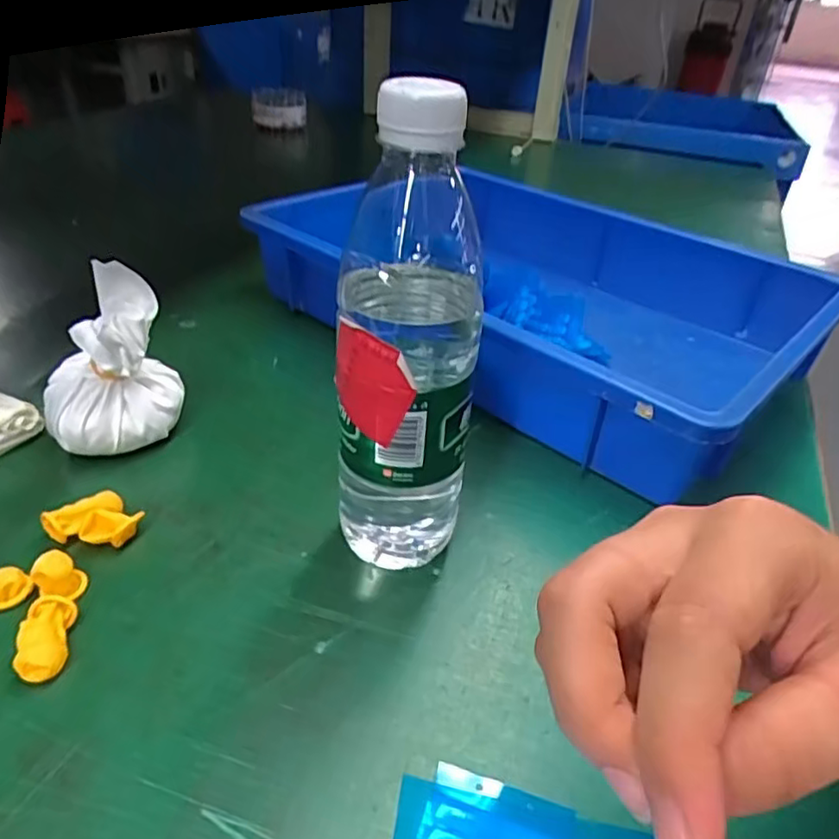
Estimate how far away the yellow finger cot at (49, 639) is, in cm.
28.4
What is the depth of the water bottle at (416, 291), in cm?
29.0
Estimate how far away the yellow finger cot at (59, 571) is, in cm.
30.8
